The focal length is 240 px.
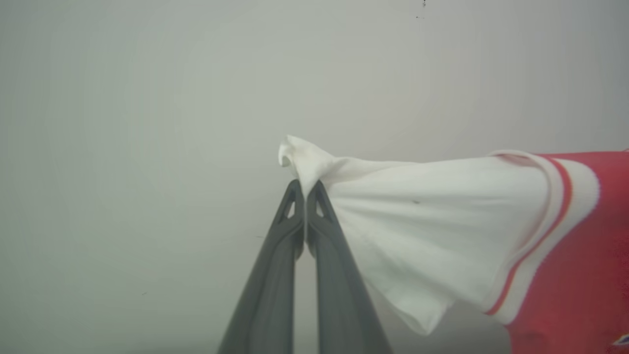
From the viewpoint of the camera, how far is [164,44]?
348mm

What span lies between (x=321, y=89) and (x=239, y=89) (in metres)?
0.127

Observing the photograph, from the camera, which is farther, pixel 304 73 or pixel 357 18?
pixel 304 73

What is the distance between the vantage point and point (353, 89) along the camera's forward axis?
0.356m

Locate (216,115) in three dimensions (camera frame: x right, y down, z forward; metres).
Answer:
(-0.155, -0.087, 0.392)

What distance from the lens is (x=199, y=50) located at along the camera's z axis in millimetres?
350

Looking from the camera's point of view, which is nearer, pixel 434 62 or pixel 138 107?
pixel 434 62

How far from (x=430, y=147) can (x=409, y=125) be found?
0.142ft

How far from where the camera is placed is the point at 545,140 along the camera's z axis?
33.5 centimetres

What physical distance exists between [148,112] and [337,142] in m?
0.306

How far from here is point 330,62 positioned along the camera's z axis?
34.9 centimetres

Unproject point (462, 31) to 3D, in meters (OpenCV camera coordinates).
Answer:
(0.185, -0.170, 0.289)

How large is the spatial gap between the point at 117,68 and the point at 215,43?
16.0 centimetres

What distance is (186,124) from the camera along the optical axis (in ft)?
1.307

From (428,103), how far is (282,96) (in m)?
0.212

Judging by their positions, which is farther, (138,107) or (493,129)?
(138,107)

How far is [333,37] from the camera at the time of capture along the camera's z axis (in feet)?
1.097

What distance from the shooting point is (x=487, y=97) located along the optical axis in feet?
1.040

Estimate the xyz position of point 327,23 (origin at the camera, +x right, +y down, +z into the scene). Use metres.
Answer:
(0.021, -0.204, 0.333)

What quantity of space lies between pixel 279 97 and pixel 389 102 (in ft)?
0.544

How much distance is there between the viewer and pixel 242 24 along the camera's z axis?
325mm
